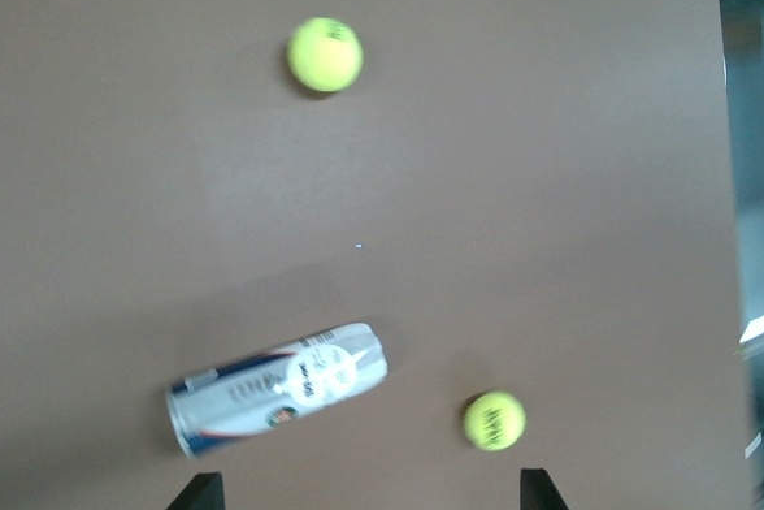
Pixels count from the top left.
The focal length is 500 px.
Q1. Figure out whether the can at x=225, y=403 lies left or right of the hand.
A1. For the can at x=225, y=403, it's left.

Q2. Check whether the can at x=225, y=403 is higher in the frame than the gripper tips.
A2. Yes.

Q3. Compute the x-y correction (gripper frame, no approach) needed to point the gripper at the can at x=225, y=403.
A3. Move the gripper 15.6 centimeters left and 7.8 centimeters down.

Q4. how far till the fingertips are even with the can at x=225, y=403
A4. Close to 30.3 centimeters.

